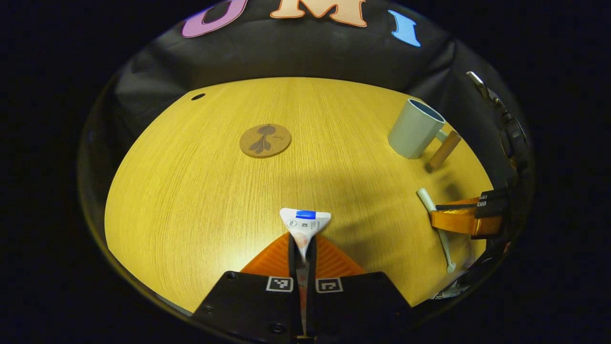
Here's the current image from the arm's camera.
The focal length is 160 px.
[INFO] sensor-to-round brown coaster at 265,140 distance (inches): 8.5
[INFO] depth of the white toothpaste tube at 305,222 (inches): 5.4
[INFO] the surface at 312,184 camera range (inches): 7.0
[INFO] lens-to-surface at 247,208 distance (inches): 6.1
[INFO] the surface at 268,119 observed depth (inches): 10.2
